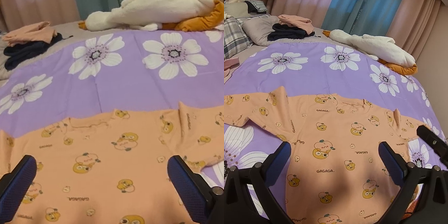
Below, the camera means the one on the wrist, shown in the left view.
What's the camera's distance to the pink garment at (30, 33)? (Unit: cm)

67.1 centimetres

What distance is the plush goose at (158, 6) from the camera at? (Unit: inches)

21.5 inches

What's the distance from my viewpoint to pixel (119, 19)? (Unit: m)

0.731 metres

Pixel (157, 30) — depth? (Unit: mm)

632 millimetres

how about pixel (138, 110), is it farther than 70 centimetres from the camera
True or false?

False

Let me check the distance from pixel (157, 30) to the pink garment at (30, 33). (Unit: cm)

61.6 centimetres

